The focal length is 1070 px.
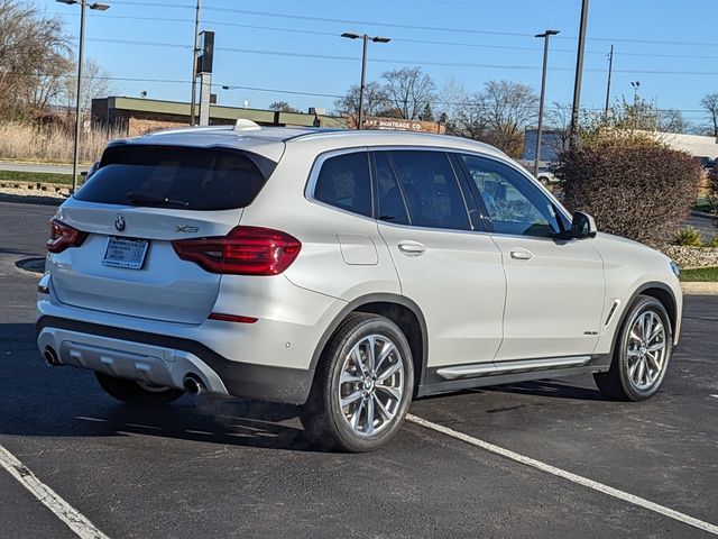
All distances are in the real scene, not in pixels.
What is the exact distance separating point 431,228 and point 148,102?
62.9 m

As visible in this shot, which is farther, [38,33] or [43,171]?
[38,33]

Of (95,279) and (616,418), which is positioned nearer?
(95,279)

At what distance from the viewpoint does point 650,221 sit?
19266mm

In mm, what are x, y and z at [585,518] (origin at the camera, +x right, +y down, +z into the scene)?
(1091, 1200, 5145)

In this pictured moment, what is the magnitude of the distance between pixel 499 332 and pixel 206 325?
214 centimetres

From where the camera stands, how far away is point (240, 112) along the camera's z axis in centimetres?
6606

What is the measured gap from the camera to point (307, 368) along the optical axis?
568 centimetres

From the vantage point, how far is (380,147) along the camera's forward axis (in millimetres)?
6473

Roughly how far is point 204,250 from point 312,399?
1024 mm

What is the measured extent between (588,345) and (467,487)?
237 centimetres

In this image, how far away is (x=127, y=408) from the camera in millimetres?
6984

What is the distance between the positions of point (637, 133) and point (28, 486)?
1774 centimetres

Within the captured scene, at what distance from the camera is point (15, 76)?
66.8m

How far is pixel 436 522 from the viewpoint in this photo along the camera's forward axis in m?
4.95

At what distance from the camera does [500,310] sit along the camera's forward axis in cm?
680

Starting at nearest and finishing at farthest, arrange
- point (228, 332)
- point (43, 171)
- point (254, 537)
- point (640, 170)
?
point (254, 537) < point (228, 332) < point (640, 170) < point (43, 171)

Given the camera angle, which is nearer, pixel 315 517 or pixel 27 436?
pixel 315 517

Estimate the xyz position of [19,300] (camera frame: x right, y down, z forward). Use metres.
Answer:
(-3.72, 0.34, 11.67)

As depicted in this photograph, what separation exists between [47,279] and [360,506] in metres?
2.44

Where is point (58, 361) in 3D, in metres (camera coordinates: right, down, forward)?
(-1.73, 0.53, 6.14)

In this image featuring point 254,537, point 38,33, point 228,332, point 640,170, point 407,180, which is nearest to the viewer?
point 254,537

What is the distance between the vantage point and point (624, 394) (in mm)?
7961
